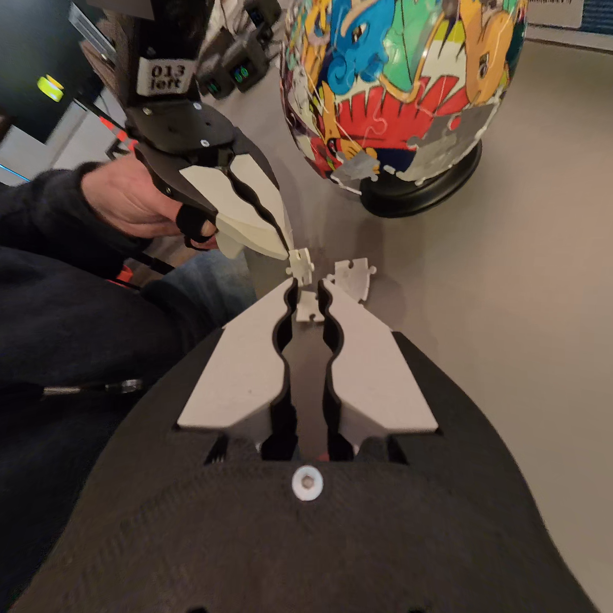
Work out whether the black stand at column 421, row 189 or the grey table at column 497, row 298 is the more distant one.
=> The more distant is the black stand.
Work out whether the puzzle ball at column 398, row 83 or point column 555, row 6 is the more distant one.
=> The more distant is point column 555, row 6.
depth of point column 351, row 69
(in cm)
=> I'd say 11.0 cm.
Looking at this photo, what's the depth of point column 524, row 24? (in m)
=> Point column 524, row 24 sits about 0.111 m away.
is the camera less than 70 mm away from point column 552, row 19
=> nope
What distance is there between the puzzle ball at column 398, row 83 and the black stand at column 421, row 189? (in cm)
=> It's about 8.9 cm.
